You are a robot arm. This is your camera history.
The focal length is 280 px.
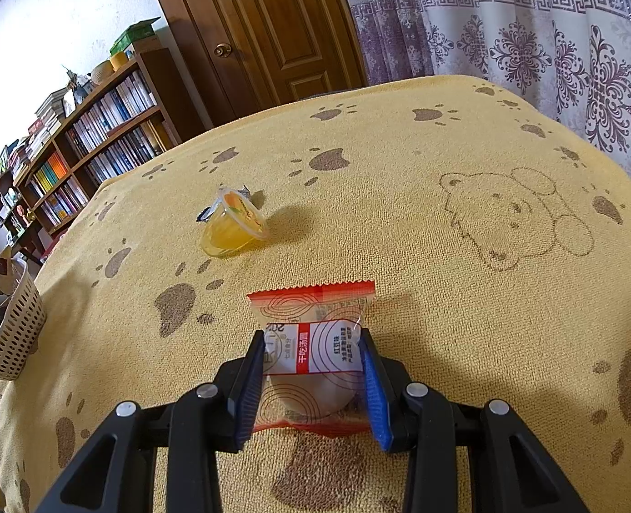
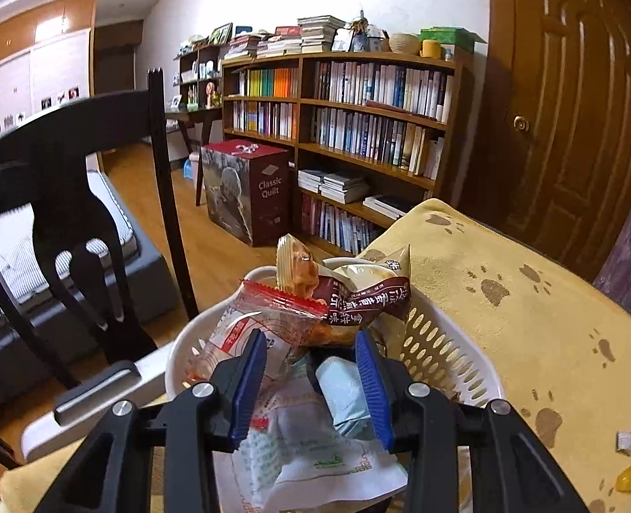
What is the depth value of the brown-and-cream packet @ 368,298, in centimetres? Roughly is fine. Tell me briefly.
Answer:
15 cm or so.
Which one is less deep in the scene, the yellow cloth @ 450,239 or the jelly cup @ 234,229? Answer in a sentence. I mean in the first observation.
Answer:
It looks like the yellow cloth is nearer.
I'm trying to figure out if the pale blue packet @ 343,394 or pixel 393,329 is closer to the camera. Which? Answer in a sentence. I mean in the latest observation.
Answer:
The pale blue packet @ 343,394 is closest.
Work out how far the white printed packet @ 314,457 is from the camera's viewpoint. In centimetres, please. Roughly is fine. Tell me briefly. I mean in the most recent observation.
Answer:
Maybe 10 cm.
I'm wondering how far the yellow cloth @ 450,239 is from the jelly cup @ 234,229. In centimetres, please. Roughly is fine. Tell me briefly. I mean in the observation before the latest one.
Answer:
Close to 14 cm.
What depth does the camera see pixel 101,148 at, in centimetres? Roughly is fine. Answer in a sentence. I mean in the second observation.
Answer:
Its depth is about 31 cm.
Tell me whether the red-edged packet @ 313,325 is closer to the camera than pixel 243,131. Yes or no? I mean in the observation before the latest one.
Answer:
yes
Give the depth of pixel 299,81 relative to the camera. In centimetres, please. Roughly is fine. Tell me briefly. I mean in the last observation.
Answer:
Roughly 127 cm.
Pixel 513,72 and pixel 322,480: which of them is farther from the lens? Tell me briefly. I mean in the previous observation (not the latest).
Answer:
Probably pixel 513,72.
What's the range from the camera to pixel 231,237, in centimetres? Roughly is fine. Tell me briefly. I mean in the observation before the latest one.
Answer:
Close to 18 cm.
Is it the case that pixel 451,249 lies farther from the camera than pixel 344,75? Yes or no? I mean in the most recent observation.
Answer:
no
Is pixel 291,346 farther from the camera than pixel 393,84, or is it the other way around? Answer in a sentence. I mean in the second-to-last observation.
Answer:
I'd go with pixel 393,84.
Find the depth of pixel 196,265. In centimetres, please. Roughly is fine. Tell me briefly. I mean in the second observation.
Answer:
Somewhere near 148 cm.
